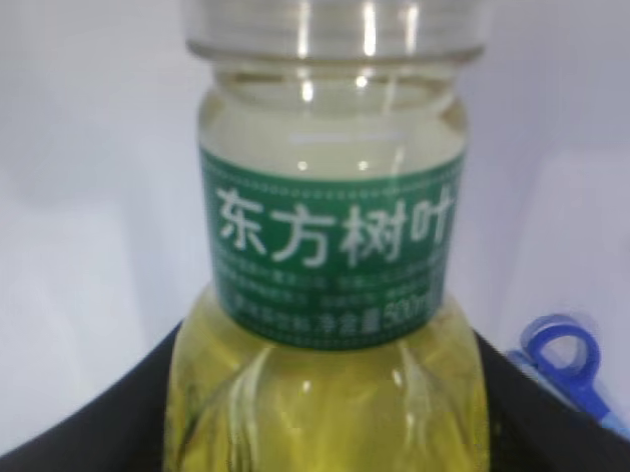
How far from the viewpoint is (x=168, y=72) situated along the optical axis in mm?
181

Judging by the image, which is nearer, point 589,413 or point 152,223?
point 152,223

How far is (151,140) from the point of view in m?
0.19

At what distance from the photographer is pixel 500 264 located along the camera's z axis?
0.709ft

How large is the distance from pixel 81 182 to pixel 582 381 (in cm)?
23.3

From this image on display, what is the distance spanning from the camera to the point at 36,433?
0.22 meters

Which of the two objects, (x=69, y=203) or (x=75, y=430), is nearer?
(x=75, y=430)

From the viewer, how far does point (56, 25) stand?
0.17 meters

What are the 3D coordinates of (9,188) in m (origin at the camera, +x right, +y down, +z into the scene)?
(-0.116, -0.018, 0.188)

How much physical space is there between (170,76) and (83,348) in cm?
11.8

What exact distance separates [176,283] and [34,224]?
2.30 inches

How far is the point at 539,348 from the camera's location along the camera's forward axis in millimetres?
225

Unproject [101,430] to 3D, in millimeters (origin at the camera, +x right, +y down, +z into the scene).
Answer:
(-31, 28, 73)

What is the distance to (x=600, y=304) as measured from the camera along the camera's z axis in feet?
0.74

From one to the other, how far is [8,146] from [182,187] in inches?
2.53

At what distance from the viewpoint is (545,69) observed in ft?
0.64

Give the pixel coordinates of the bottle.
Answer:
(328, 245)

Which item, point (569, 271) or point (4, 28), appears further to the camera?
point (569, 271)
